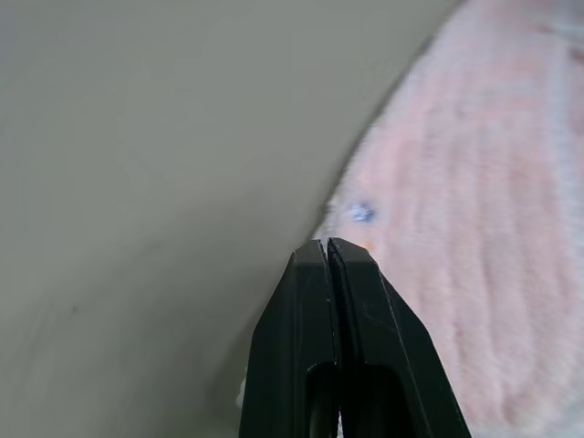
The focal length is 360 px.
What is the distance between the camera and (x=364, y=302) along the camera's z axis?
0.069 metres

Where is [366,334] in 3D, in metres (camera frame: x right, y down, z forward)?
(0.013, 0.020, 0.063)

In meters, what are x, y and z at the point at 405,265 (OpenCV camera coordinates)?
(0.045, 0.018, 0.142)

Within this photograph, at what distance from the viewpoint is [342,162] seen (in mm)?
181

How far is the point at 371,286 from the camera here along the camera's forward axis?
0.238ft

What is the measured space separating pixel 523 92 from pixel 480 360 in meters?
0.145

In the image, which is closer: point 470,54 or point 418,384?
point 418,384

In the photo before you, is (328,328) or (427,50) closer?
(328,328)

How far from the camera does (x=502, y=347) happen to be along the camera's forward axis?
0.122 meters

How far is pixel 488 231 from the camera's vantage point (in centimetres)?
14.8

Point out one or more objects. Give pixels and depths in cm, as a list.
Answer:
- towel (474, 228): 15.0 cm

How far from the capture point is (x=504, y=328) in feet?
0.411

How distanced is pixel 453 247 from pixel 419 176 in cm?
3.7

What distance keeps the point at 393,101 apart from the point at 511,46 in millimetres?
87

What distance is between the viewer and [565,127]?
0.178 m

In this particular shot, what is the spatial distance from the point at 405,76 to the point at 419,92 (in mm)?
20

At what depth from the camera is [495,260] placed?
5.54 inches

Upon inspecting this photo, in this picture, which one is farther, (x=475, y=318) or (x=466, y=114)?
(x=466, y=114)
